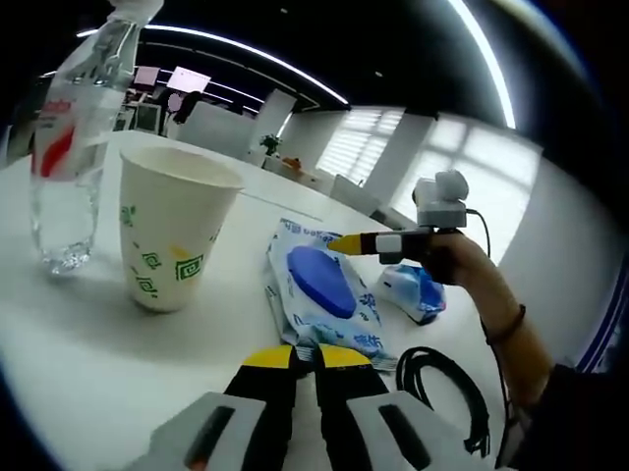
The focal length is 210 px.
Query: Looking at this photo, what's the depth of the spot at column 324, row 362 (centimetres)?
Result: In camera coordinates, the spot at column 324, row 362 has a depth of 8.9 centimetres.
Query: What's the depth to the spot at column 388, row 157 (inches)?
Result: From the lens, the spot at column 388, row 157 is about 113.4 inches away.
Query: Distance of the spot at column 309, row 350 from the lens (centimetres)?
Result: The spot at column 309, row 350 has a depth from the camera of 12.3 centimetres.
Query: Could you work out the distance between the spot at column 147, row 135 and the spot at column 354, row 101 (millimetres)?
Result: The segment joining the spot at column 147, row 135 and the spot at column 354, row 101 has a length of 4572 millimetres.
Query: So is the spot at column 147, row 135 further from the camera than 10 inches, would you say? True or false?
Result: true
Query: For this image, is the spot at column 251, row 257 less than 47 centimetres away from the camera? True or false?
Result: true
